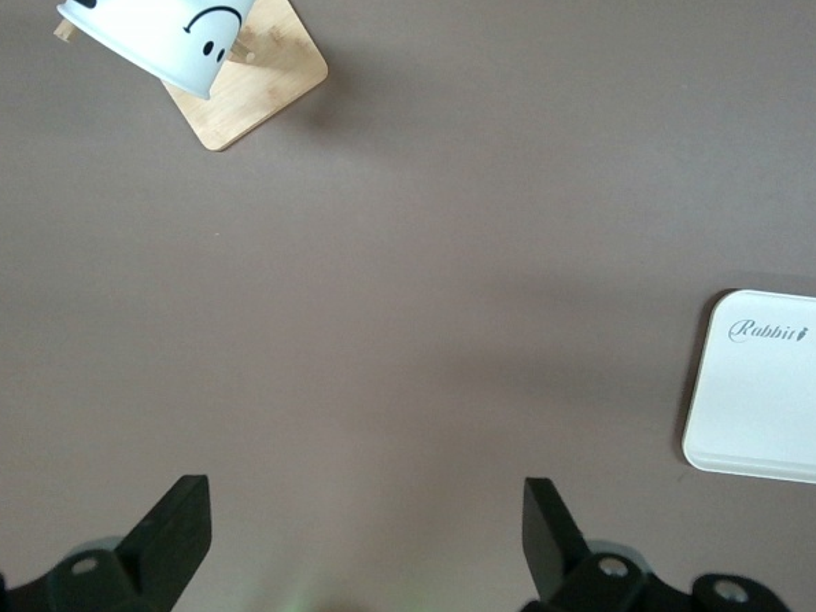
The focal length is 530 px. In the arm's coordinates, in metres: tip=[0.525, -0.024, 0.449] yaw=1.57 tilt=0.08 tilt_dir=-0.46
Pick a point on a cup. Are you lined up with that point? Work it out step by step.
Cup: at (172, 21)
Going straight down, the gripper lands at: (405, 297)
Offset right in the image ≈ -0.124 m
Offset up in the image ≈ 0.203 m
Image right, in the arm's axes = (cos(yaw), sin(yaw)) = (cos(1.57), sin(1.57)) = (0.001, 1.000)
Image up, in the arm's axes = (-sin(yaw), cos(yaw)) = (-1.000, 0.001)
Move = offset right × image right + offset up × image up = -0.124 × (0.001, 1.000) + 0.203 × (-1.000, 0.001) = (-0.203, -0.124) m
Goal = tip + move = (0.525, -0.024) + (-0.203, -0.124) = (0.322, -0.148) m
Distance to move = √((-0.203)² + (-0.124)²) = 0.238 m
Lined up (within 0.02 m)? 0.238 ≥ 0.02, so no
